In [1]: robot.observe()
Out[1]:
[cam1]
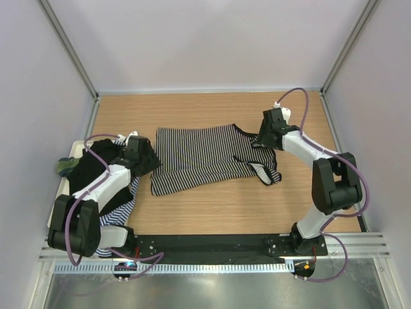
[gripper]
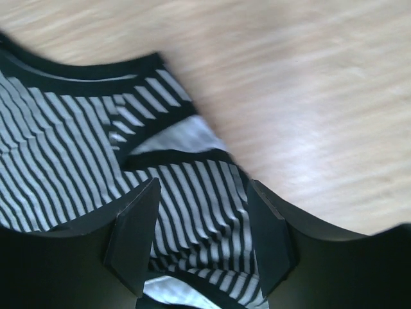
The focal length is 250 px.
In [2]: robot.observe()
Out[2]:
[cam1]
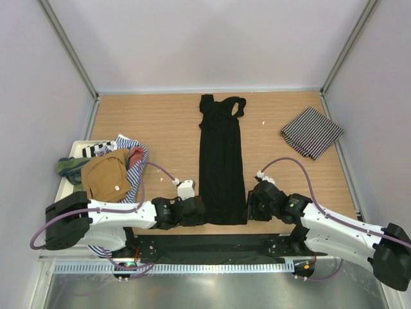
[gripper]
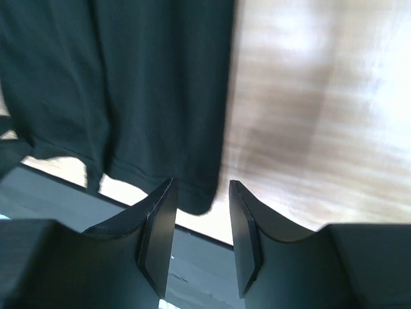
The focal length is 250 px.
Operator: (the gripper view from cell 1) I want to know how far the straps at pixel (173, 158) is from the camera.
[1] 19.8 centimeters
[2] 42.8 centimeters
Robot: 1
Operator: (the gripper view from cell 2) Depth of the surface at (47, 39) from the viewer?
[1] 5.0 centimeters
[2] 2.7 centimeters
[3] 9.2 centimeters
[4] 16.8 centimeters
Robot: 4
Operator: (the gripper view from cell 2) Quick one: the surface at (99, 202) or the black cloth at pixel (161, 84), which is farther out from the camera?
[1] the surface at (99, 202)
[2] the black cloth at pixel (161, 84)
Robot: 1
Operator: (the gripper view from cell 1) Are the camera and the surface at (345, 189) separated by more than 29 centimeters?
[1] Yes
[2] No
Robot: 2
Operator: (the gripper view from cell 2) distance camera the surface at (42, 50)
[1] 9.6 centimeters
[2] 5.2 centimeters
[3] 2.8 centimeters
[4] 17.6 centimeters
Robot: 4
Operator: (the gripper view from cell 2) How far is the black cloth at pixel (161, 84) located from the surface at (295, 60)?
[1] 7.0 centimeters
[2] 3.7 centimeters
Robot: 1
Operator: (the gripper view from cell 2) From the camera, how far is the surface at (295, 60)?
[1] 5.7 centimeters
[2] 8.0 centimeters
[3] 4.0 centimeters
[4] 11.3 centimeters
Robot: 4
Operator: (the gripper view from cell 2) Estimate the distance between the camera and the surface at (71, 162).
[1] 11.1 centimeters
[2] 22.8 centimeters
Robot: 2
